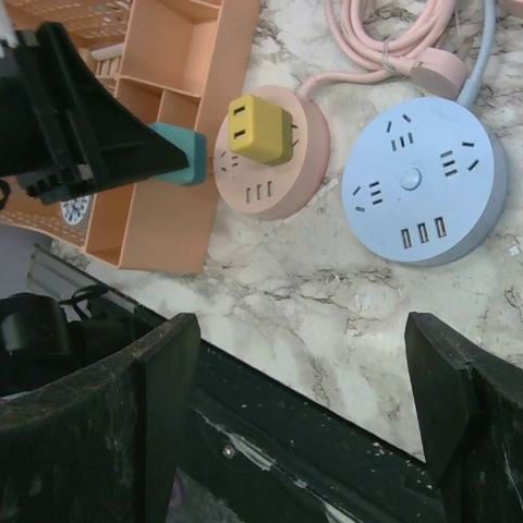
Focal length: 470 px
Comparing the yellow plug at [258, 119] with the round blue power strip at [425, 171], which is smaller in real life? the yellow plug
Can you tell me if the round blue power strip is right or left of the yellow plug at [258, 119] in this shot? right
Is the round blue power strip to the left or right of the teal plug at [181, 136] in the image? right
